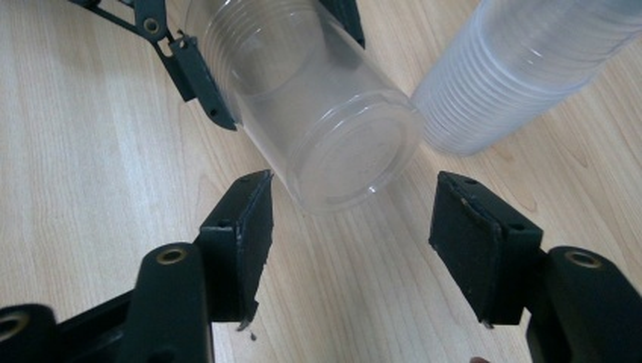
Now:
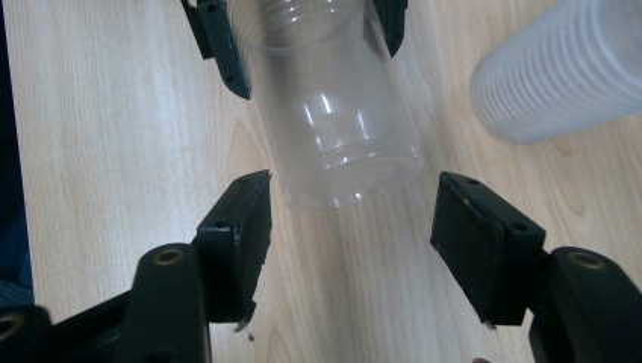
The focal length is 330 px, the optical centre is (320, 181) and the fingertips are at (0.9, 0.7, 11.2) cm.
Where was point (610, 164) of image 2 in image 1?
[549, 161]
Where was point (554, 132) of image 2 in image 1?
[492, 140]
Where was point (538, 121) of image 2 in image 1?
[475, 132]
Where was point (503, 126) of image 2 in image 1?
[447, 142]
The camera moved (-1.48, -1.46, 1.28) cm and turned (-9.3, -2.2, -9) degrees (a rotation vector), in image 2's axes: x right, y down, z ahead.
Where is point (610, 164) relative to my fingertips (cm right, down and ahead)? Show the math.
In image 1: (549, 161)
Lens distortion: small
Corrected for the turn = (549, 161) rotated by (9.3, 2.2, 9) degrees = (576, 144)
Shift in x = 576 − 610 = -34 px
Pixels from centre = 576 − 320 = 256 px
Depth = (focal length × move right − pixels from centre × move ahead) ÷ shift = (330 × (-1.48) − 256 × 1.28) ÷ (-34) = (-488.4 − 327.68) ÷ (-34) = -816.08 ÷ (-34) = 24.0 cm
Right of the camera ≈ 21.3 cm
Down from the camera ≈ -1.2 cm
Offset = (right, down, depth) − fingertips = (21.3, -1.2, 24.0) − (0.9, 0.7, 11.2) = (20.4, -1.9, 12.8) cm
Between the fingers? no
